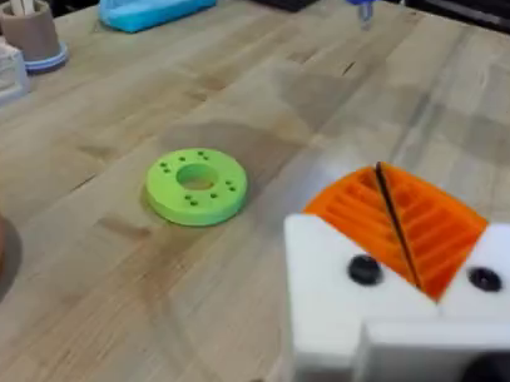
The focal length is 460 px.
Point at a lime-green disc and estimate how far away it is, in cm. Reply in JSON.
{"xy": [197, 175], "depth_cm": 42.4}
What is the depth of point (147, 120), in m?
0.499
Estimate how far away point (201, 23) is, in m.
0.731
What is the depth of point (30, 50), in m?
0.539
